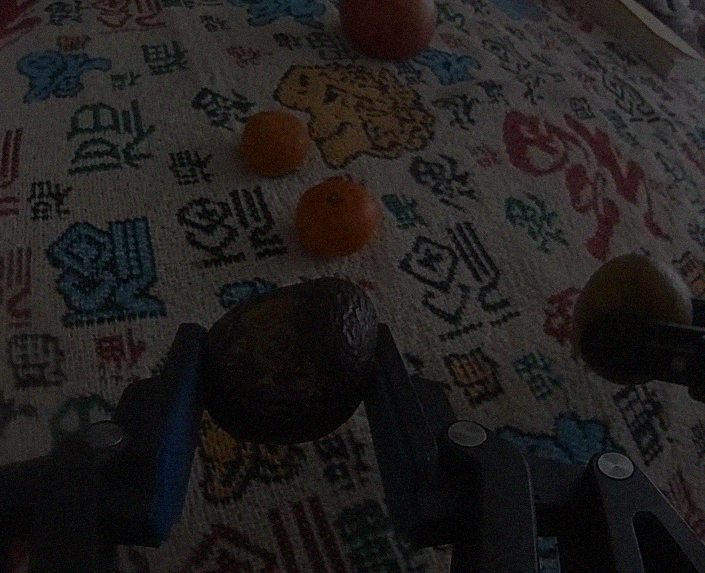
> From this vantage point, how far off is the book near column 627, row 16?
Around 0.467 meters.
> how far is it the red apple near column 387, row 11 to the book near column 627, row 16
Around 0.378 meters, point to point.
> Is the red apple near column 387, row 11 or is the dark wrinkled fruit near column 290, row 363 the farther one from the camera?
Probably the red apple.
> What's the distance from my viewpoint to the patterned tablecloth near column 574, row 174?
0.296 meters, roughly.
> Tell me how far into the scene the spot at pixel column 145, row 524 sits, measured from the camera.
Estimated at 0.063 meters.
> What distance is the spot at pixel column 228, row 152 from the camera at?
The depth is 0.234 meters.
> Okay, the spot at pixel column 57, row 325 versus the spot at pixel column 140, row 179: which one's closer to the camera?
The spot at pixel column 57, row 325.
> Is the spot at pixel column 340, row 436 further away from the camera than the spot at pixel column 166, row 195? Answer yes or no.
no
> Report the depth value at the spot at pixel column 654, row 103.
Approximately 0.397 meters.
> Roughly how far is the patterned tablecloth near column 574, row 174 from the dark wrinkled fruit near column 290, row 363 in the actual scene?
Approximately 0.259 meters.
